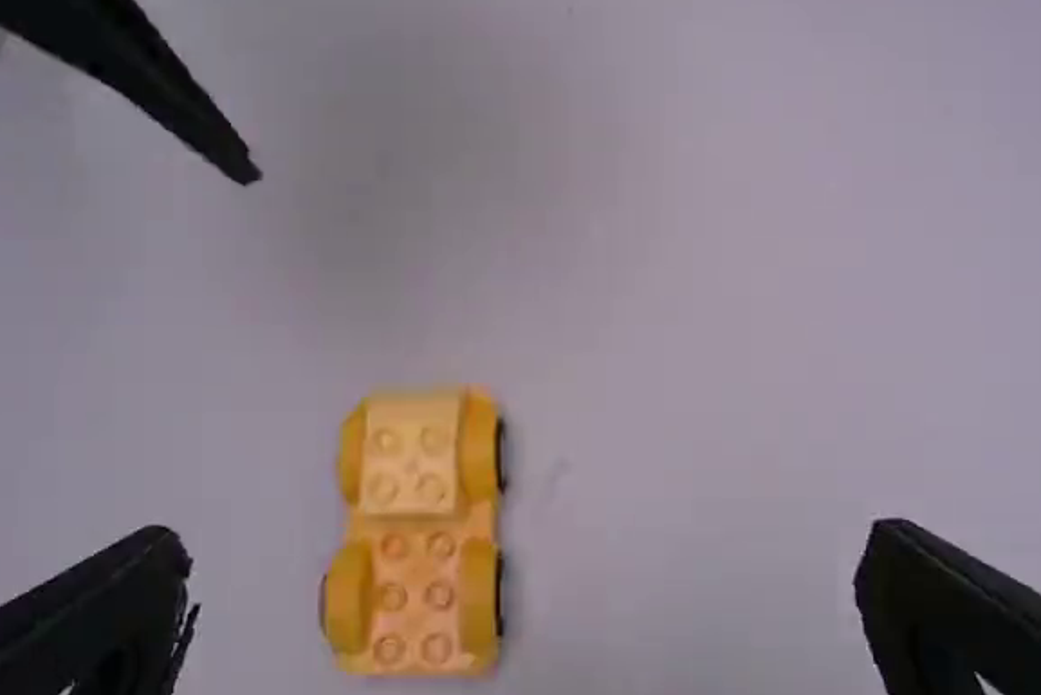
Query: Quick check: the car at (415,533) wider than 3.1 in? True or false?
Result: False
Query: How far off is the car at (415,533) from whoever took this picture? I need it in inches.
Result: 9.4
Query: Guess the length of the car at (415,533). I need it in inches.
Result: 3.6
